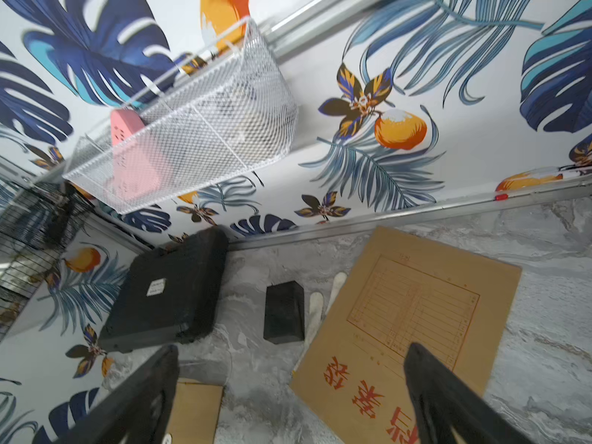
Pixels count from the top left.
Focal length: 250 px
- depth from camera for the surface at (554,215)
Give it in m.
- Maybe 0.41 metres.
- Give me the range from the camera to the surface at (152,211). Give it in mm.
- Close to 737 millimetres.
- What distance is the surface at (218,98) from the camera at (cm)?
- Depth: 26 centimetres.
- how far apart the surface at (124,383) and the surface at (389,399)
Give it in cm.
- I'd say 41 centimetres.
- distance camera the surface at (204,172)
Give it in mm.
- I'd estimate 359 millimetres.
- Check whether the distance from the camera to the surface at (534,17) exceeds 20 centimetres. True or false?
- True.
